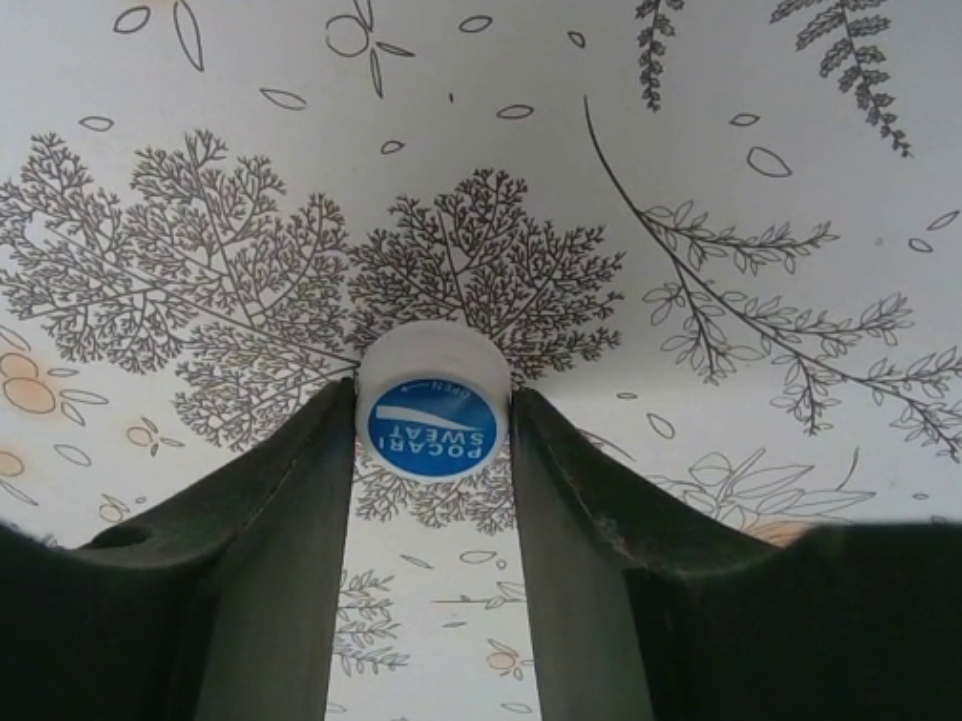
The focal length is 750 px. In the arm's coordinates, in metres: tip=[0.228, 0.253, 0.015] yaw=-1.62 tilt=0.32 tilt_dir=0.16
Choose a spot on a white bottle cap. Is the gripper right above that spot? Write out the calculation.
White bottle cap: at (432, 374)
Going straight down, the gripper lands at: (430, 400)
Gap right in the picture ≈ 0.001 m
Gap up in the picture ≈ 0.012 m
Picture right, in the arm's axes = (cos(yaw), sin(yaw)) = (cos(-1.62), sin(-1.62)) = (-0.049, -0.999)
Picture up, in the arm's axes = (-sin(yaw), cos(yaw)) = (0.999, -0.049)
Move = gap right × picture right + gap up × picture up = 0.001 × (-0.049, -0.999) + 0.012 × (0.999, -0.049) = (0.012, -0.002) m
Target = tip + move = (0.228, 0.253) + (0.012, -0.002) = (0.240, 0.251) m
Length of the move = √(0.012² + (-0.002)²) = 0.012 m
Lined up (within 0.02 m)? 0.012 < 0.02, so yes
